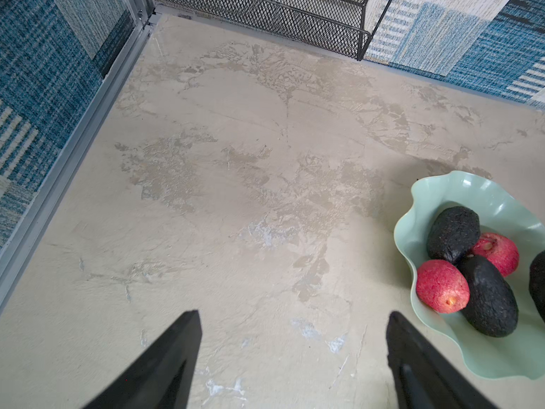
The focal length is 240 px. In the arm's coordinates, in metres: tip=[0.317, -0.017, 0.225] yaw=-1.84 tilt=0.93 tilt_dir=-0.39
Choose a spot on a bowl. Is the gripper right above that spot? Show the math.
Bowl: pixel (525, 353)
Spot straight below the gripper: (260, 319)
Offset right in the image ≈ 0.300 m
Offset up in the image ≈ -0.035 m
Image right, in the arm's axes = (cos(yaw), sin(yaw)) = (cos(-1.84), sin(-1.84)) = (-0.266, -0.964)
Image up, in the arm's axes = (-sin(yaw), cos(yaw)) = (0.964, -0.266)
Move = offset right × image right + offset up × image up = 0.300 × (-0.266, -0.964) + (-0.035) × (0.964, -0.266) = (-0.114, -0.280) m
Goal = tip + move = (0.317, -0.017) + (-0.114, -0.280) = (0.203, -0.297) m
Length of the move = √((-0.114)² + (-0.280)²) = 0.302 m
Lined up (within 0.02 m)? 0.302 ≥ 0.02, so no
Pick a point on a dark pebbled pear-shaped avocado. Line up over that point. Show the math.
Dark pebbled pear-shaped avocado: pixel (454, 234)
Spot straight below the gripper: (260, 319)
Offset right in the image ≈ 0.250 m
Offset up in the image ≈ 0.092 m
Image right, in the arm's axes = (cos(yaw), sin(yaw)) = (cos(-1.84), sin(-1.84)) = (-0.266, -0.964)
Image up, in the arm's axes = (-sin(yaw), cos(yaw)) = (0.964, -0.266)
Move = offset right × image right + offset up × image up = 0.250 × (-0.266, -0.964) + 0.092 × (0.964, -0.266) = (0.022, -0.265) m
Goal = tip + move = (0.317, -0.017) + (0.022, -0.265) = (0.339, -0.282) m
Length of the move = √(0.022² + (-0.265)²) = 0.266 m
Already lined up (within 0.02 m)? 0.266 ≥ 0.02, so no
